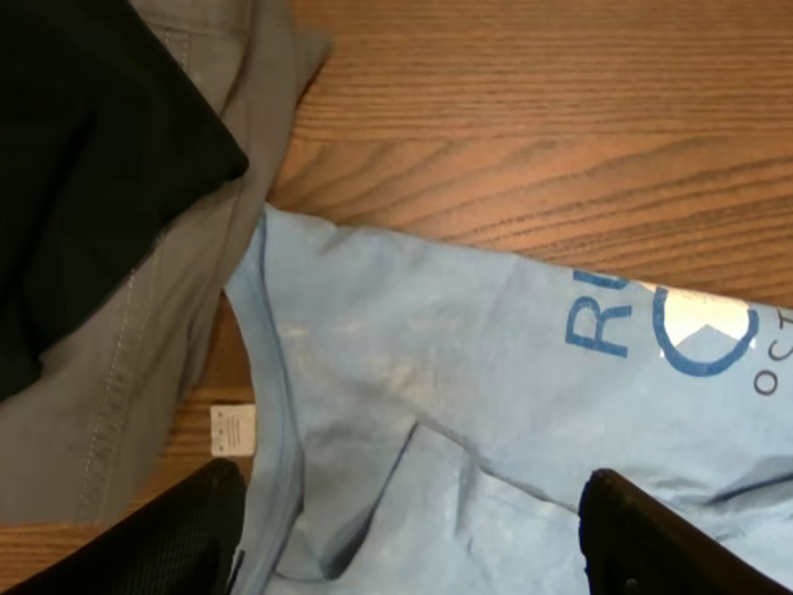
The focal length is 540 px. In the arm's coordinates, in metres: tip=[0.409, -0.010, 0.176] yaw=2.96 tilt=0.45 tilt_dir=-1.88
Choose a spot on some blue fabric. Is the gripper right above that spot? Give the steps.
Blue fabric: at (471, 372)
Going straight down, the gripper lands at: (392, 360)
Error right in the image ≈ 0.042 m
Error up in the image ≈ -0.006 m
Image right, in the arm's axes = (cos(yaw), sin(yaw)) = (cos(2.96), sin(2.96)) = (-0.984, 0.181)
Image up, in the arm's axes = (-sin(yaw), cos(yaw)) = (-0.181, -0.984)
Move = error right × image right + error up × image up = 0.042 × (-0.984, 0.181) + (-0.006) × (-0.181, -0.984) = (-0.040, 0.014) m
Goal = tip + move = (0.409, -0.010) + (-0.040, 0.014) = (0.369, 0.004) m
Length of the move = √((-0.040)² + 0.014²) = 0.042 m
Lined up (within 0.02 m)? 0.042 ≥ 0.02, so no
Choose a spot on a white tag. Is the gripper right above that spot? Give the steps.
White tag: at (233, 427)
Going straight down, the gripper lands at: (392, 360)
Error right in the image ≈ -0.082 m
Error up in the image ≈ -0.034 m
Image right, in the arm's axes = (cos(yaw), sin(yaw)) = (cos(2.96), sin(2.96)) = (-0.984, 0.181)
Image up, in the arm's axes = (-sin(yaw), cos(yaw)) = (-0.181, -0.984)
Move = error right × image right + error up × image up = -0.082 × (-0.984, 0.181) + (-0.034) × (-0.181, -0.984) = (0.087, 0.019) m
Goal = tip + move = (0.409, -0.010) + (0.087, 0.019) = (0.496, 0.009) m
Length of the move = √(0.087² + 0.019²) = 0.089 m
Lined up (within 0.02 m)? 0.089 ≥ 0.02, so no
